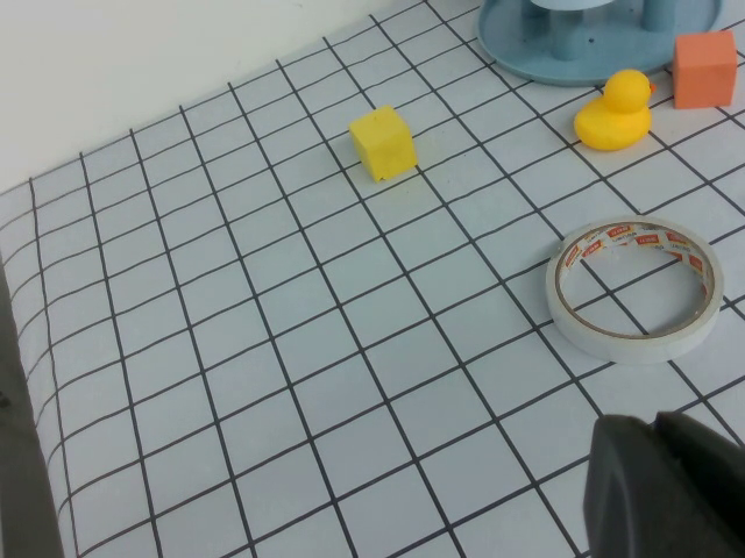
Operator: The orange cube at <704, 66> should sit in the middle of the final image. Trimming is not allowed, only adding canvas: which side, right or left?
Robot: Right
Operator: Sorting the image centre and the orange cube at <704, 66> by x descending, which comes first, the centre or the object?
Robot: The object
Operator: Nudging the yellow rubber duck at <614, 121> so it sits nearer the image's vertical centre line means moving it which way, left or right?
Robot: Left
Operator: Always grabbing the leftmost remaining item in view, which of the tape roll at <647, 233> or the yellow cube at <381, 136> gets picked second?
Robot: The tape roll
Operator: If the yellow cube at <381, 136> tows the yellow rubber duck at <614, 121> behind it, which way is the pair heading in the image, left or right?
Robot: Left
